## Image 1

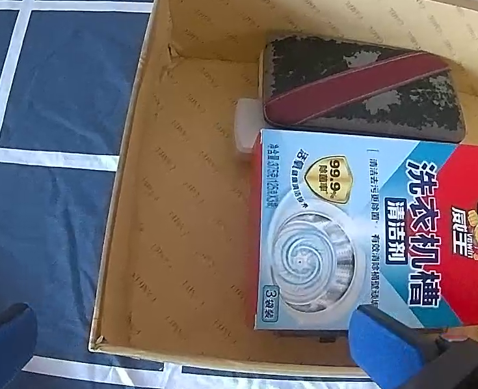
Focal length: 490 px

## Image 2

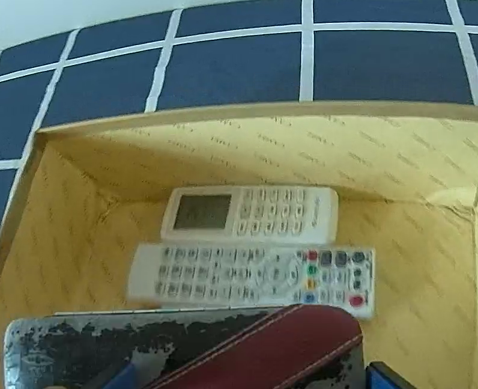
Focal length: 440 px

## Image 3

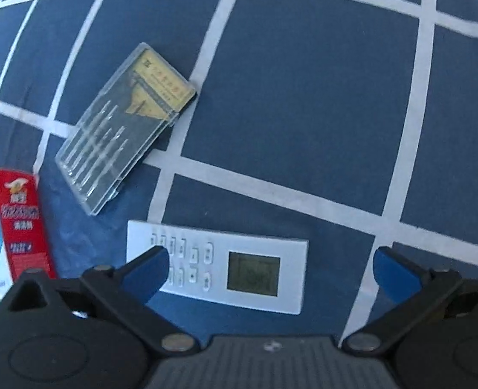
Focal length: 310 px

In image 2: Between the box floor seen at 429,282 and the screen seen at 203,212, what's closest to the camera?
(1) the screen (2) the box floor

(2) the box floor

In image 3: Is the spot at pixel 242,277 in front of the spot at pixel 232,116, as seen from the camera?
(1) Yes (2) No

(1) Yes

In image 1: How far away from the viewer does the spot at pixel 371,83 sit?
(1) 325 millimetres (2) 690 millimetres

(1) 325 millimetres

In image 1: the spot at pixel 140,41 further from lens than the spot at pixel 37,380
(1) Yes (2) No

(1) Yes

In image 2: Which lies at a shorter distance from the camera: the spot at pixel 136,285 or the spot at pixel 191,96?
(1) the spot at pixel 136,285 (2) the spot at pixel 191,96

(1) the spot at pixel 136,285

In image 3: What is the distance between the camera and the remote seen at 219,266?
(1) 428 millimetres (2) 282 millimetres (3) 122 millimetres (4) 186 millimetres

(4) 186 millimetres

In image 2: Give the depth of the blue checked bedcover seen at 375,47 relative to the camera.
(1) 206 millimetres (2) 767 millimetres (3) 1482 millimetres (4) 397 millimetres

(4) 397 millimetres

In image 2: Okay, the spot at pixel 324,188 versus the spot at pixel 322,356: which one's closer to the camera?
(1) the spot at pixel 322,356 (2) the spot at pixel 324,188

(1) the spot at pixel 322,356

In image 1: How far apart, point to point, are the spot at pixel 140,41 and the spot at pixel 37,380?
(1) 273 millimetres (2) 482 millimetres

(1) 273 millimetres

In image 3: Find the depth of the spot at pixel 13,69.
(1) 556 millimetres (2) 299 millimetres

(2) 299 millimetres

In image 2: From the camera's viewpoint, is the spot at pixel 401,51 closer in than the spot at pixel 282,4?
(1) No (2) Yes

(2) Yes

